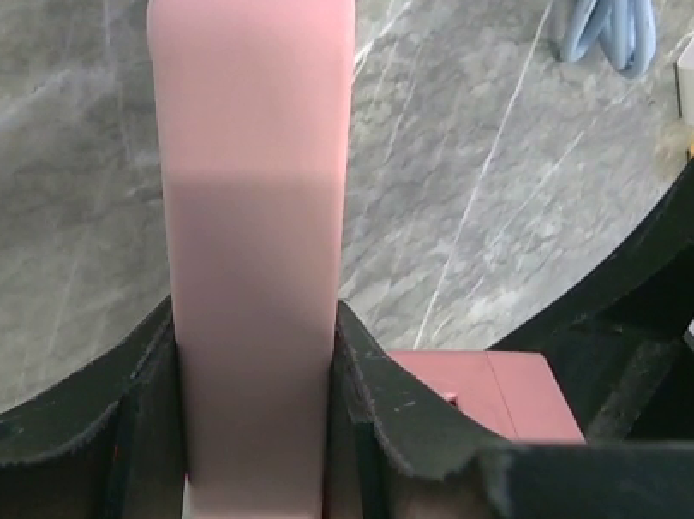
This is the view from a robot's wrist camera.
| the surface at (638, 199) vs the surface at (484, 64) nearer camera | the surface at (484, 64) |
| the surface at (151, 127) or the surface at (628, 136) farther away | the surface at (628, 136) |
| measured depth of the surface at (655, 175) | 495 mm |
